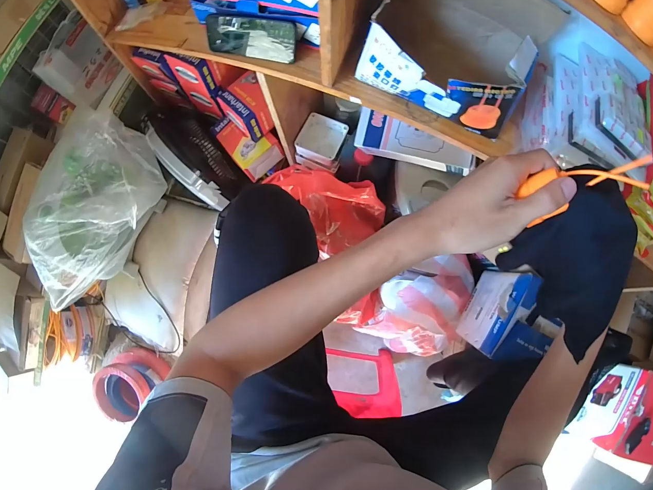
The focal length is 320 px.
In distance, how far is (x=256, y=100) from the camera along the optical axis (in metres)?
0.680

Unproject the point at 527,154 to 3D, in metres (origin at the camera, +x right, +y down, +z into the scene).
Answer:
(0.162, -0.073, 0.213)

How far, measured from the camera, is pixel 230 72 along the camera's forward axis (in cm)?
67.4

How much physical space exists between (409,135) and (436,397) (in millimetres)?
871

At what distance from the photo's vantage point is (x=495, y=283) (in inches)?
26.70

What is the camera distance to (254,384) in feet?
1.175

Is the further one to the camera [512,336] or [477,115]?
[512,336]

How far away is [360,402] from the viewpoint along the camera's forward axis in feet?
1.956

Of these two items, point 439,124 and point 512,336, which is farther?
point 512,336

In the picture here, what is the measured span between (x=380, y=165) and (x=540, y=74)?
0.429 meters

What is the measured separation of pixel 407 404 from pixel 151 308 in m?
0.898

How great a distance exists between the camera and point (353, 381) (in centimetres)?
101.7

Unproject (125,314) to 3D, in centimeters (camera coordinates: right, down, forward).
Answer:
(-70.1, 24.3, 92.6)

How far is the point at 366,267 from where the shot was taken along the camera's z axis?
252 millimetres

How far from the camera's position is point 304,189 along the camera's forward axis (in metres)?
0.710

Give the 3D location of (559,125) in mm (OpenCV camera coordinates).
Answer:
(301, -156, 311)

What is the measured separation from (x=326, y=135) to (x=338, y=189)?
251 millimetres

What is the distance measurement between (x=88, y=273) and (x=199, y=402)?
0.720 meters

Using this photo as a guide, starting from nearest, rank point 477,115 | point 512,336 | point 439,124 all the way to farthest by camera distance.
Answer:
point 477,115 → point 439,124 → point 512,336

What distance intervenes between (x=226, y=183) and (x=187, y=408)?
703mm

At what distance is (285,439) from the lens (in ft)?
1.286

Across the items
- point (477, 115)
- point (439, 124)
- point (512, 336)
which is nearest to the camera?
point (477, 115)
